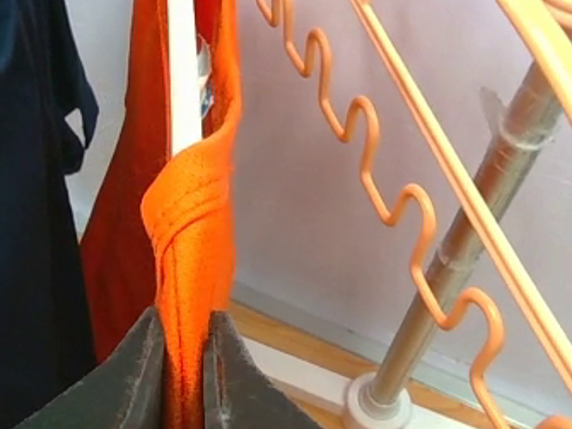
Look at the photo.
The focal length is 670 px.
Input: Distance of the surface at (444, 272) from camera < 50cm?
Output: yes
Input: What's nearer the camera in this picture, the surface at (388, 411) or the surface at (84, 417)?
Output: the surface at (84, 417)
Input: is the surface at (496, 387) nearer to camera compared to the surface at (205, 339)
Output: no
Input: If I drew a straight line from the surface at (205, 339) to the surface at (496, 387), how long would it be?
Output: approx. 58.4cm
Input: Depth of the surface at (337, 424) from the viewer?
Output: approx. 58.6cm
